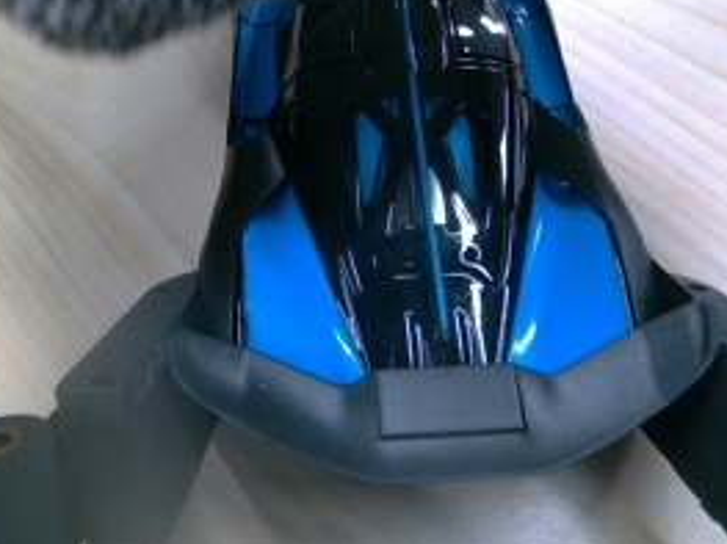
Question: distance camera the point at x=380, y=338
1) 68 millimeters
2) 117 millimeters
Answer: 1

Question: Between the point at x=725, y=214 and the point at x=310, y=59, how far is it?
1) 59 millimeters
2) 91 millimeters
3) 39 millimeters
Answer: 2

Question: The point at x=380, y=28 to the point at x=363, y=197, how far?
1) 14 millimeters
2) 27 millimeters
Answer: 2

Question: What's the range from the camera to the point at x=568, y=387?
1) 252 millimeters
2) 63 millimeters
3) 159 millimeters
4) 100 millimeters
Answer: 2

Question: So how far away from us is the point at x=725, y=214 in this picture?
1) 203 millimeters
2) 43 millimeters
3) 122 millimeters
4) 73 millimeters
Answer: 3

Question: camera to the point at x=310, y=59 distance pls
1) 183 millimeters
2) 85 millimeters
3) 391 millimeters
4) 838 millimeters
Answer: 2

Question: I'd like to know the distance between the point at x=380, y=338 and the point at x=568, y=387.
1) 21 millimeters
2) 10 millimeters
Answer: 1

